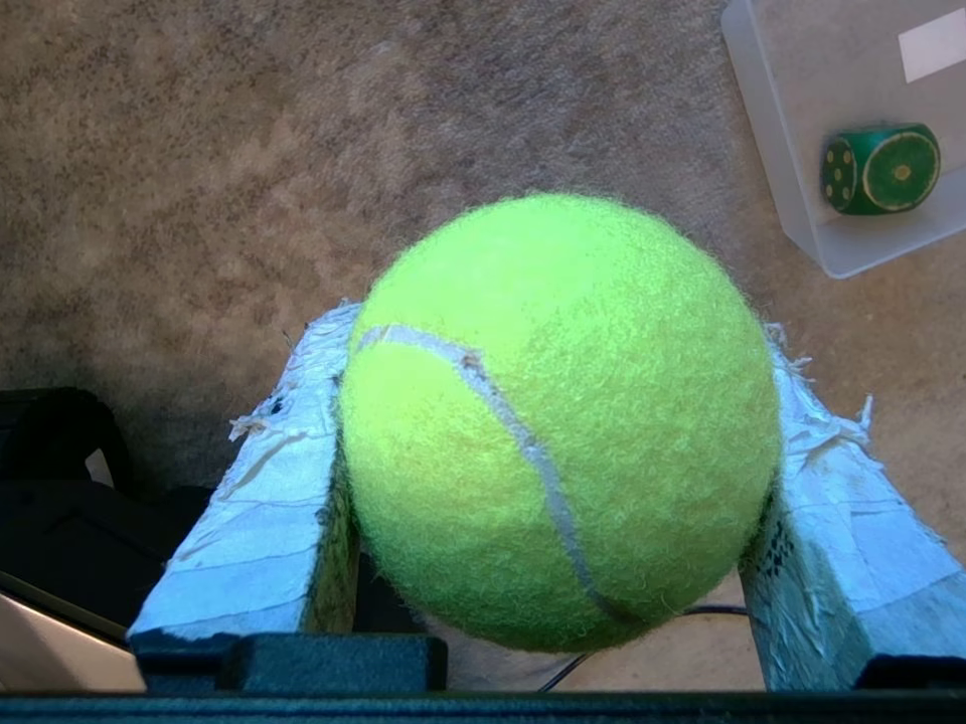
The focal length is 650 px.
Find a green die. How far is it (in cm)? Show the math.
Position in the image: (880, 164)
Opposite edges: (876, 127), (884, 213)
Size in the image = sqrt((884 - 876)^2 + (213 - 127)^2) = 86 px
Physical size ≈ 5.1 cm
Distance from the camera = focal length * physical size / size in the image = 650 * 5.1 / 86 = 38.5 cm
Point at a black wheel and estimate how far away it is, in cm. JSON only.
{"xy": [22, 433], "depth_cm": 40.4}
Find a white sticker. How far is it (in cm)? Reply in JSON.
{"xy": [935, 46], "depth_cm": 40.4}
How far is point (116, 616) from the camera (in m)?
0.283
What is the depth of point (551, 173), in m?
0.433
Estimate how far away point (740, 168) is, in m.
0.431
